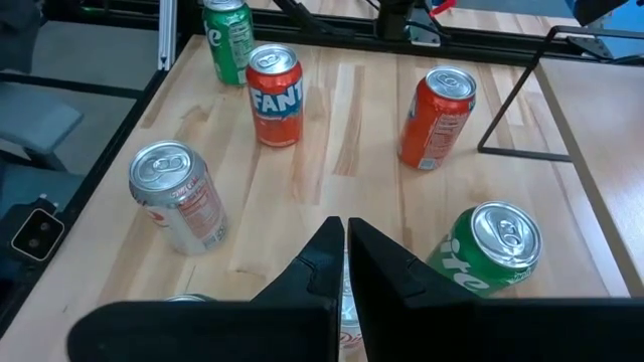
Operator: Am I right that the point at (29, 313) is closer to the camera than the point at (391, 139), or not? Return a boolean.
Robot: true
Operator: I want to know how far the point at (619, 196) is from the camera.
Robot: 0.239 m
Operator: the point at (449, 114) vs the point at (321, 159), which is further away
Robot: the point at (321, 159)
